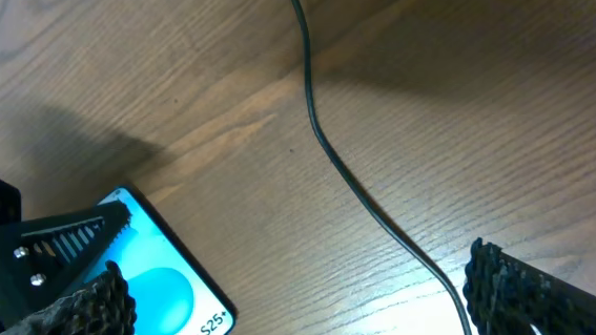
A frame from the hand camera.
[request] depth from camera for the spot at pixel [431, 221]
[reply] 22.9 centimeters.
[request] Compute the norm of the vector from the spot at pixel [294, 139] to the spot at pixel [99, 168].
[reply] 19.6 centimeters.
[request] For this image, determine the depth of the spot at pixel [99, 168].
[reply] 31.6 centimeters.
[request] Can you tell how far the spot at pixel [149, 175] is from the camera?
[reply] 29.8 centimeters.
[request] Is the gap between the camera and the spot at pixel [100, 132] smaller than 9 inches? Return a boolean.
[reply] False
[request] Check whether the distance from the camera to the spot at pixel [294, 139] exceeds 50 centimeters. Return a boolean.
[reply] False
